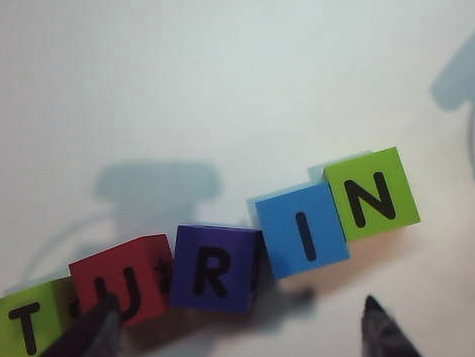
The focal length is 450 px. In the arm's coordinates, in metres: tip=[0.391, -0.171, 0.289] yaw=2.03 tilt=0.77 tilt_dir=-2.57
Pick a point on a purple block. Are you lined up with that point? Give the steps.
Purple block: at (216, 258)
Where the gripper would land if it went straight down: (302, 273)
Offset right in the picture: about -0.055 m
Offset up in the picture: about 0.008 m
Picture right, in the arm's axes = (cos(yaw), sin(yaw)) = (cos(2.03), sin(2.03)) = (-0.443, 0.896)
Picture up, in the arm's axes = (-sin(yaw), cos(yaw)) = (-0.896, -0.443)
Move = offset right * picture right + offset up * picture up = -0.055 * (-0.443, 0.896) + 0.008 * (-0.896, -0.443) = (0.017, -0.053) m
Goal = tip + move = (0.391, -0.171) + (0.017, -0.053) = (0.408, -0.224) m
Distance to move = sqrt(0.017^2 + (-0.053)^2) = 0.056 m
Lined up (within 0.02 m)? 0.056 >= 0.02, so no
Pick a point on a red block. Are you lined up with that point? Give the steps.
Red block: at (133, 270)
Where the gripper would land if it went straight down: (302, 273)
Offset right in the picture: about -0.100 m
Offset up in the picture: about 0.001 m
Picture right, in the arm's axes = (cos(yaw), sin(yaw)) = (cos(2.03), sin(2.03)) = (-0.443, 0.896)
Picture up, in the arm's axes = (-sin(yaw), cos(yaw)) = (-0.896, -0.443)
Move = offset right * picture right + offset up * picture up = -0.100 * (-0.443, 0.896) + 0.001 * (-0.896, -0.443) = (0.043, -0.090) m
Goal = tip + move = (0.391, -0.171) + (0.043, -0.090) = (0.434, -0.261) m
Distance to move = sqrt(0.043^2 + (-0.090)^2) = 0.100 m
Lined up (within 0.02 m)? 0.100 >= 0.02, so no
